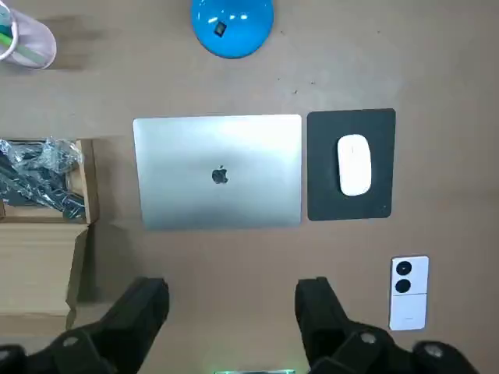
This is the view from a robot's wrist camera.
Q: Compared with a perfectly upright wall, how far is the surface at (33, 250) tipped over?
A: roughly 61°
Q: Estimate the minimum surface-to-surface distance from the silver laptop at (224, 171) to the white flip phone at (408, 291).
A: roughly 8.2 in
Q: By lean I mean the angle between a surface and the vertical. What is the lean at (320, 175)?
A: roughly 90°
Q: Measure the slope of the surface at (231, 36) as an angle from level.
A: roughly 6°
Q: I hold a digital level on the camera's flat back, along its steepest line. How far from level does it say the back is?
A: roughly 11°
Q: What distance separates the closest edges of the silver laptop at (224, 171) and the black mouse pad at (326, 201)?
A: roughly 0.5 in
